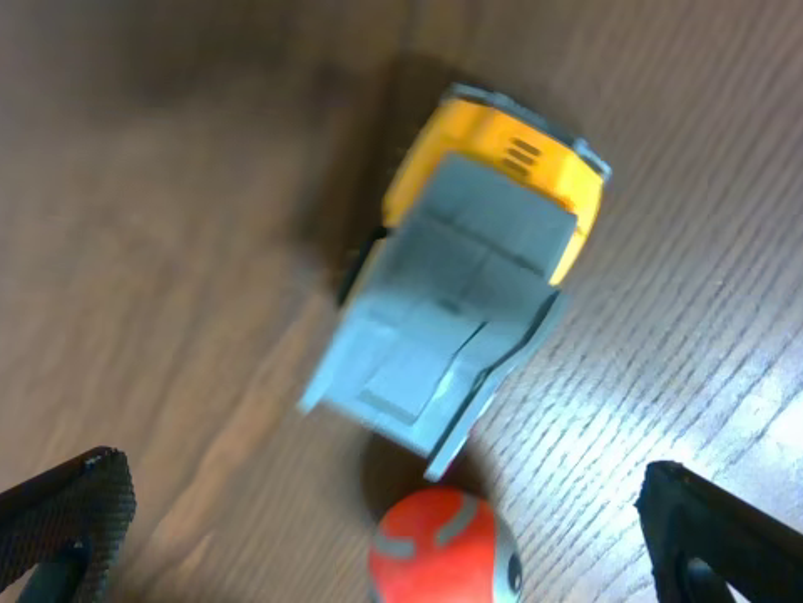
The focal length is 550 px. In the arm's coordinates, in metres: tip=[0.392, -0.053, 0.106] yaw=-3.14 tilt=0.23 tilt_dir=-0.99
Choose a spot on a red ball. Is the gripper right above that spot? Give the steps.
Red ball: pixel (444, 560)
Where the gripper would land: (408, 379)
Offset right in the image: about 0.011 m
Offset up in the image: about -0.070 m
Image right, in the arm's axes = (cos(yaw), sin(yaw)) = (cos(-3.14), sin(-3.14)) = (-1.000, -0.002)
Image up, in the arm's axes = (-sin(yaw), cos(yaw)) = (0.002, -1.000)
Move = offset right * image right + offset up * image up = 0.011 * (-1.000, -0.002) + (-0.070) * (0.002, -1.000) = (-0.011, 0.070) m
Goal = tip + move = (0.392, -0.053) + (-0.011, 0.070) = (0.381, 0.017) m
Distance to move = sqrt((-0.011)^2 + 0.070^2) = 0.071 m
Lined up (within 0.02 m)? 0.071 >= 0.02, so no
